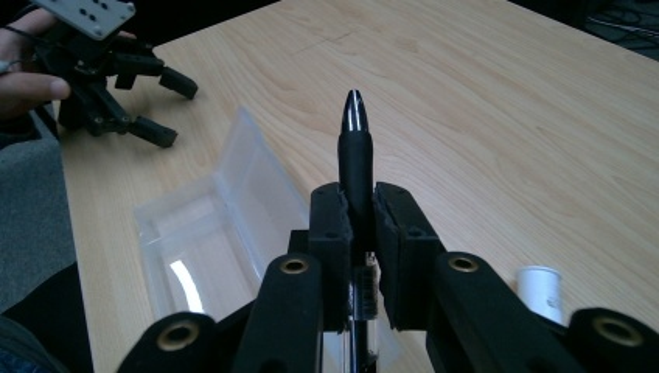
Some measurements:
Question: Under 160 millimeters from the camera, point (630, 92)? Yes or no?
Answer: No

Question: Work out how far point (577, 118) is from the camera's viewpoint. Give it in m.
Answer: ~0.323 meters

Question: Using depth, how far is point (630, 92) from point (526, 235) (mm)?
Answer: ~220 millimeters

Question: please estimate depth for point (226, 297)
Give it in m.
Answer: ~0.245 meters

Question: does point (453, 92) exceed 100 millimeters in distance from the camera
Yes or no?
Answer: Yes

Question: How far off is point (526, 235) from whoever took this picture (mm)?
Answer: ~254 millimeters

